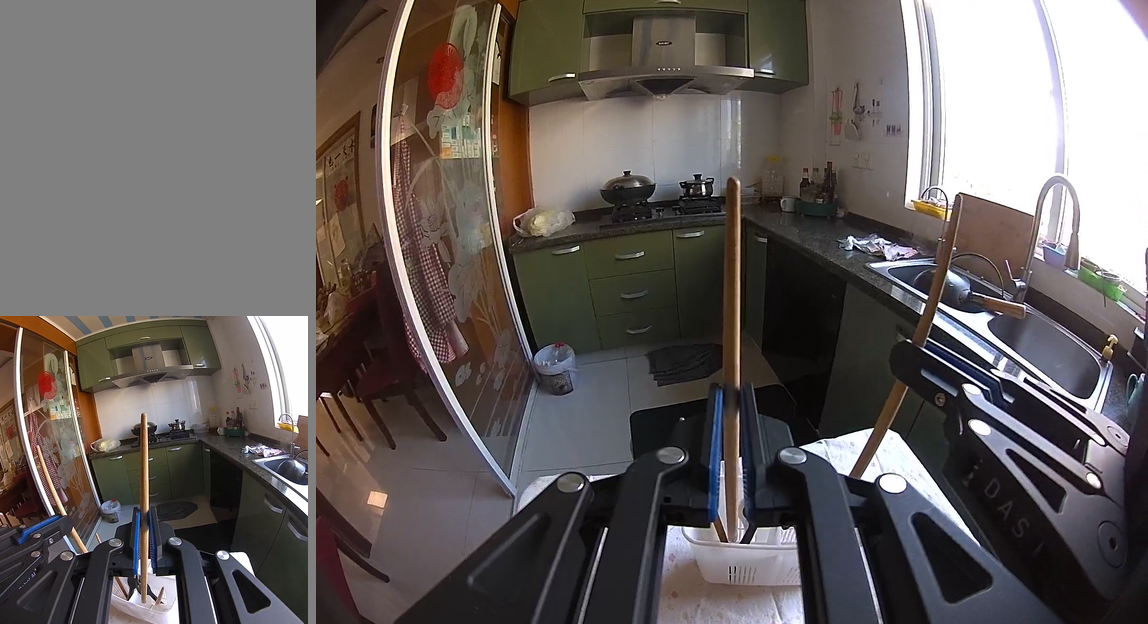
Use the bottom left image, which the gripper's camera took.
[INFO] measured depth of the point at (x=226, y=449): 1.08 meters
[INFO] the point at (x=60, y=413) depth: 1.21 meters
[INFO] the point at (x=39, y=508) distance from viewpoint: 1.37 meters
